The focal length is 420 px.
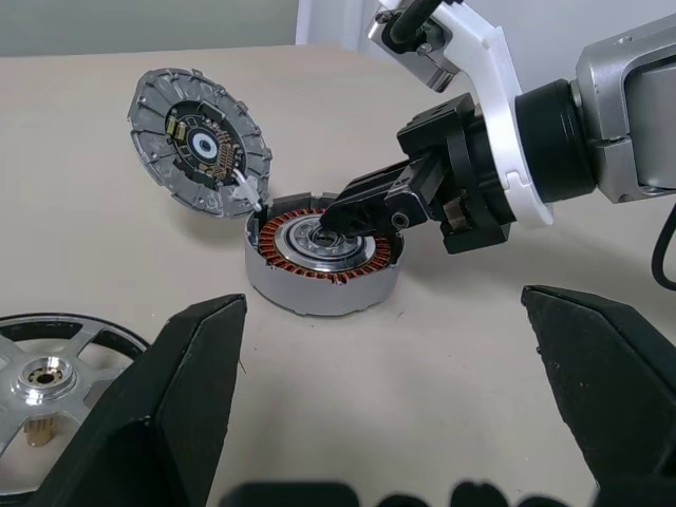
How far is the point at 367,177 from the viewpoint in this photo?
0.216 m

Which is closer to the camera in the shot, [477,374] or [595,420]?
[595,420]

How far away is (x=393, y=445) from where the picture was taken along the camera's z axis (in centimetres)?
16.8

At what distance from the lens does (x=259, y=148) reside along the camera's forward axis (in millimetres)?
252

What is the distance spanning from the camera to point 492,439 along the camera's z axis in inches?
6.98

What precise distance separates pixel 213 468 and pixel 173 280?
15.9 centimetres

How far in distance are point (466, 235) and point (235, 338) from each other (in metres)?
0.118

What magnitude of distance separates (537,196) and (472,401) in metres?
0.097

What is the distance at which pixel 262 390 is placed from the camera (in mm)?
178

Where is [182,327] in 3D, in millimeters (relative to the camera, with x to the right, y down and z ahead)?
(-29, 13, 77)

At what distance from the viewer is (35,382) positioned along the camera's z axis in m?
0.136

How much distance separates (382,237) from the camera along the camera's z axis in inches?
9.36

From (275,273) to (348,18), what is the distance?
0.843 meters

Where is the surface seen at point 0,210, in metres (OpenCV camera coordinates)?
(-0.199, -0.027, 0.243)

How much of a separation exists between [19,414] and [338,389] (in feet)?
0.376

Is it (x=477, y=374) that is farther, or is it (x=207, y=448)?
(x=477, y=374)

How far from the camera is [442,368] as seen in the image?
8.05 inches

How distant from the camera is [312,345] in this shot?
203 millimetres

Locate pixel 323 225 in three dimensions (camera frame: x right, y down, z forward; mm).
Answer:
(-8, -16, 225)

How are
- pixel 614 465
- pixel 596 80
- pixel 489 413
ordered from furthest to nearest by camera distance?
pixel 489 413 → pixel 596 80 → pixel 614 465

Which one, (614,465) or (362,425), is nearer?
(614,465)

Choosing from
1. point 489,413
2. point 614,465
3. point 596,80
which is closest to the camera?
point 614,465

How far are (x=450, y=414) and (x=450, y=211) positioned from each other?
0.089 m
